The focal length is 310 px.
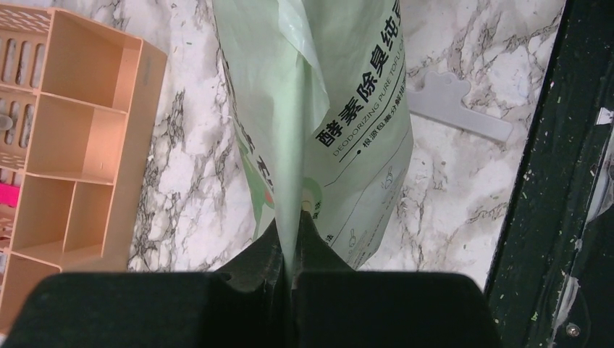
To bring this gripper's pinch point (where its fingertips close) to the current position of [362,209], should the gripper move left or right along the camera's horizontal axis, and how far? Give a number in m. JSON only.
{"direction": "right", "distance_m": 0.040}

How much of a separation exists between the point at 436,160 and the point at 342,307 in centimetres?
31.8

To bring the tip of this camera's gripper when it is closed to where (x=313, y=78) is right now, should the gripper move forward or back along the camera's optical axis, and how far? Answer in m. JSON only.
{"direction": "back", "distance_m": 0.052}

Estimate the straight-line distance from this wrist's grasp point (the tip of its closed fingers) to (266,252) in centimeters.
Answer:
5.6

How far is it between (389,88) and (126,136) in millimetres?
305

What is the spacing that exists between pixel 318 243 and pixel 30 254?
351 mm

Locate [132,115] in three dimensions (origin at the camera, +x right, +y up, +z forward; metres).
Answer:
(-0.196, 0.069, 0.344)

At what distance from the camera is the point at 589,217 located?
295mm

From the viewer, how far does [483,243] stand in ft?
1.029

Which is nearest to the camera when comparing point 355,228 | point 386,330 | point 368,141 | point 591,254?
point 386,330

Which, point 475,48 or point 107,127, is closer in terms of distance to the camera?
point 475,48

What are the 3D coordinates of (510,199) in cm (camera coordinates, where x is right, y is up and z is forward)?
(20.0, -2.1, 31.0)

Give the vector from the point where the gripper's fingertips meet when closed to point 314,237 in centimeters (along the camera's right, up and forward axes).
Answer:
(0.9, -0.1, -4.3)

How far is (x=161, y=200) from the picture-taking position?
0.377 meters

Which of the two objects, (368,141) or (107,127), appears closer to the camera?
(368,141)

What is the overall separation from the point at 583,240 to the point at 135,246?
485 mm

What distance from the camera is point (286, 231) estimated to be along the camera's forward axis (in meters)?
0.104

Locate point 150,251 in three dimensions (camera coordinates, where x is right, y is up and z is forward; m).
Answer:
(-0.193, -0.089, 0.379)

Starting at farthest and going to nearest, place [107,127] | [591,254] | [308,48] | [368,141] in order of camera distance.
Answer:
[107,127] > [591,254] > [368,141] > [308,48]

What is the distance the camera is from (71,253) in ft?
1.078

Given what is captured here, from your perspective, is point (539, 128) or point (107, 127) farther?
point (107, 127)

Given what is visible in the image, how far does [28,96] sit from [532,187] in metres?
0.611

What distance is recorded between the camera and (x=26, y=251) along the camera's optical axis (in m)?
0.312

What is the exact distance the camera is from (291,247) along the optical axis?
0.318ft

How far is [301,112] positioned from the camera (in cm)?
9.8

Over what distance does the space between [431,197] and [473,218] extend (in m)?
0.045

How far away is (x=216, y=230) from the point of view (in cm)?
36.4
